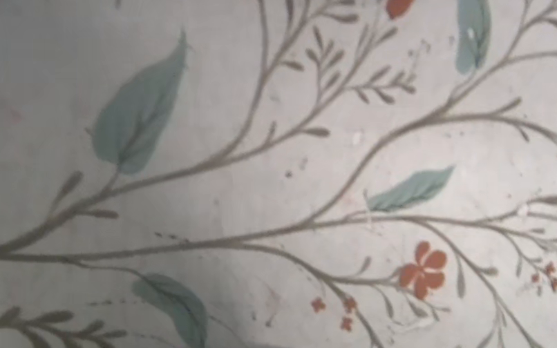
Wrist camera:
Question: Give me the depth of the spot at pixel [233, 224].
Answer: 4.5 inches

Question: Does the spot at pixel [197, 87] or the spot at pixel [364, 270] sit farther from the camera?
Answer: The spot at pixel [364, 270]

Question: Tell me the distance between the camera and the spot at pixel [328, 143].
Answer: 5.0 inches

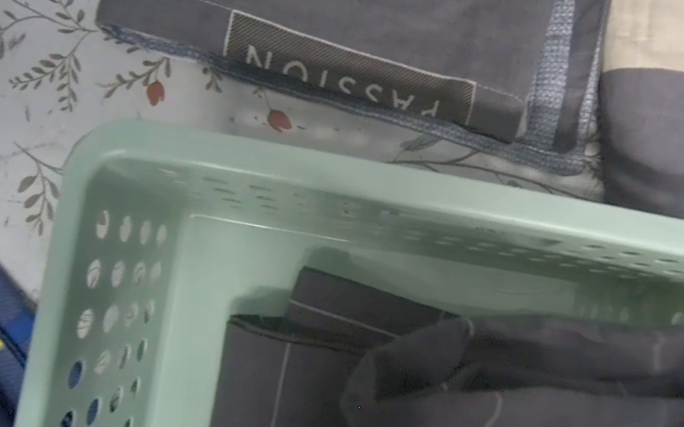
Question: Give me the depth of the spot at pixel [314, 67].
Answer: 8.6 inches

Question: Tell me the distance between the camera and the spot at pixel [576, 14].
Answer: 9.0 inches

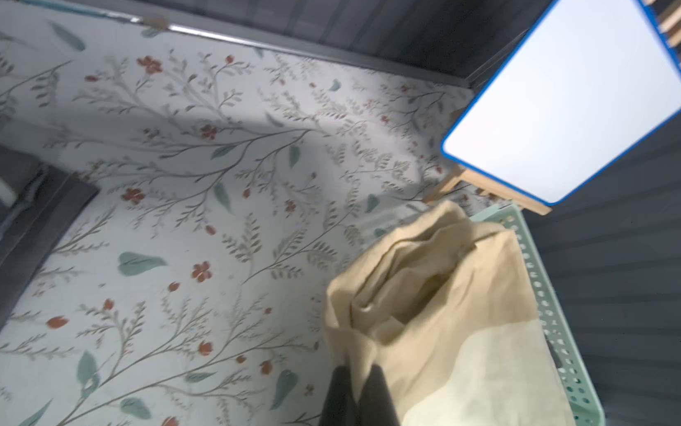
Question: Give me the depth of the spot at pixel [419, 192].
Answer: 16.9 inches

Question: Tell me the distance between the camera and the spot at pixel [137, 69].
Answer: 10.7 inches

